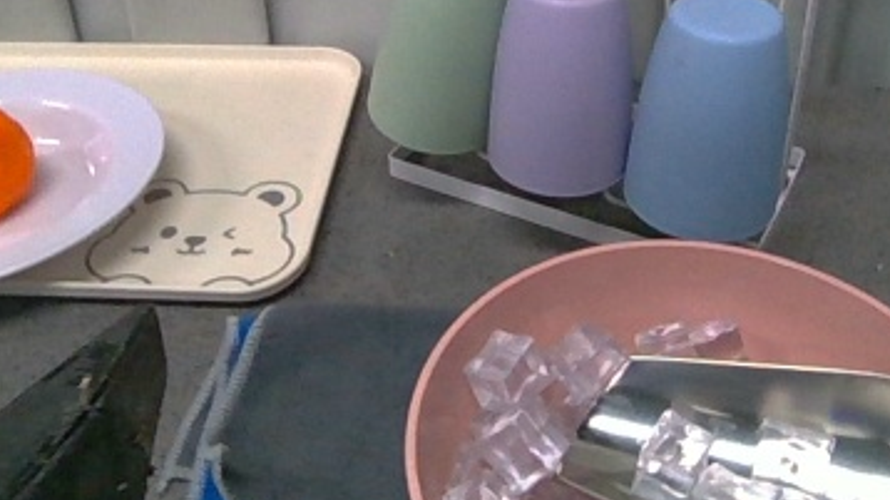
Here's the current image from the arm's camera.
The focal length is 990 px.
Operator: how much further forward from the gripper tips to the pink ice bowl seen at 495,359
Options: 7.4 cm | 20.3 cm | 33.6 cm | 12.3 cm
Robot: 20.3 cm
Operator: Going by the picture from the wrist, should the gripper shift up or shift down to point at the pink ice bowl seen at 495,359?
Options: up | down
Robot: down
